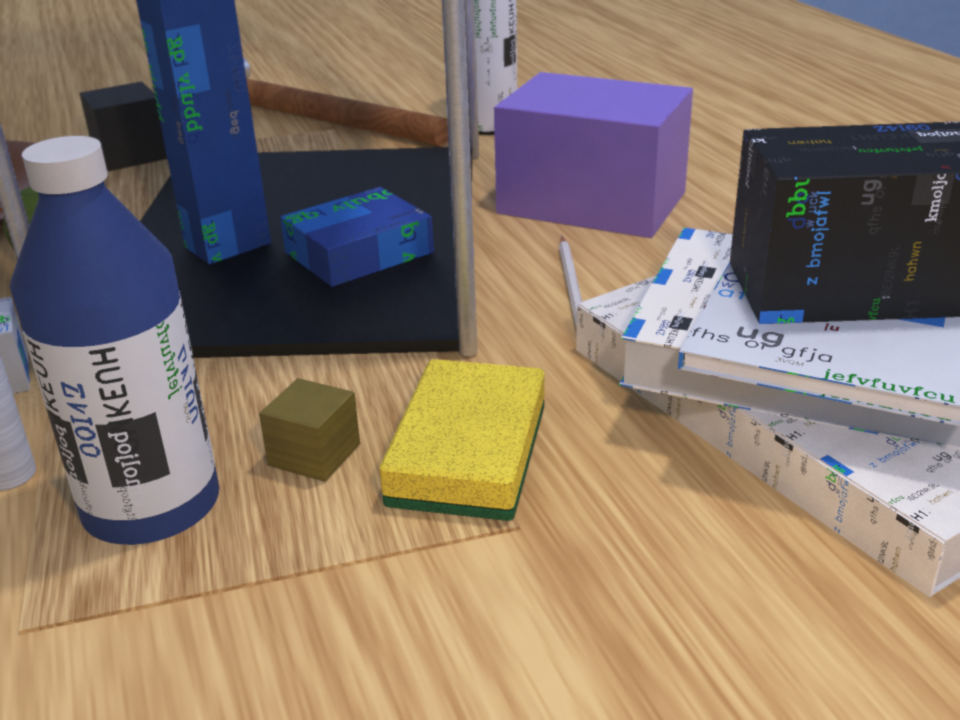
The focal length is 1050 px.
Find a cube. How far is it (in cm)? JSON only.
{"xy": [125, 124], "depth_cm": 87.9}
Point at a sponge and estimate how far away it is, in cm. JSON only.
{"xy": [465, 440], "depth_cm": 50.7}
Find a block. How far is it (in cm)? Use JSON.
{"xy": [310, 429], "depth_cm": 50.6}
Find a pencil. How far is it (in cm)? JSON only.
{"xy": [570, 276], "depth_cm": 69.1}
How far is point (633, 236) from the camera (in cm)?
75.6
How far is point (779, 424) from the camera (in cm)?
50.2
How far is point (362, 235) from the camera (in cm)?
68.1
